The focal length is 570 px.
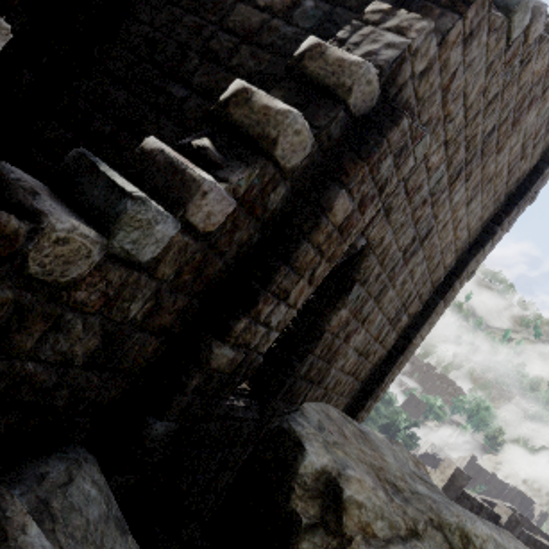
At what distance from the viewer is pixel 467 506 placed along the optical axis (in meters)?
40.1

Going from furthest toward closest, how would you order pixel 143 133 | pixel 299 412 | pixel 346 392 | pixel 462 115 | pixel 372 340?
pixel 346 392, pixel 372 340, pixel 462 115, pixel 143 133, pixel 299 412

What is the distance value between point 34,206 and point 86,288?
84cm

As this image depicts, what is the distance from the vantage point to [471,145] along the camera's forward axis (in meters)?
9.81

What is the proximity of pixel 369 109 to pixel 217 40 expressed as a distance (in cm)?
268

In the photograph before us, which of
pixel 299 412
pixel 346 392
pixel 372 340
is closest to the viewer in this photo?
pixel 299 412

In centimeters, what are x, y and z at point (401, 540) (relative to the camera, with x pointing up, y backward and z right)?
(-270, -655, 129)

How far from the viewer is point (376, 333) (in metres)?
12.6

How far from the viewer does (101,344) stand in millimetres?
4783

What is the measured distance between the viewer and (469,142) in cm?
960

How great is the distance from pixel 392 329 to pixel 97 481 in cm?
959

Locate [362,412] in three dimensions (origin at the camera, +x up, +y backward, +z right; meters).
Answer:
(-3.22, -14.78, 2.08)

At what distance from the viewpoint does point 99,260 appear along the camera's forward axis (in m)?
4.06

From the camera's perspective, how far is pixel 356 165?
5896 millimetres

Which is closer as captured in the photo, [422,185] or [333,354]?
[422,185]

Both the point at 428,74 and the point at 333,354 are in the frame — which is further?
the point at 333,354

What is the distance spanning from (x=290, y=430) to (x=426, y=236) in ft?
20.4

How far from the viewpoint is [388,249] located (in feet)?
32.4

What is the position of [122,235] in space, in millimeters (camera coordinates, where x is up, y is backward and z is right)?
(298, -4048, -1096)

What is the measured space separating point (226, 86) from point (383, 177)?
233 centimetres

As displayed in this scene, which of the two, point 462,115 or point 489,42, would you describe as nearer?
point 489,42

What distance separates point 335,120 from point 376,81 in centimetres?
60

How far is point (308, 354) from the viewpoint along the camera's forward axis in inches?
390
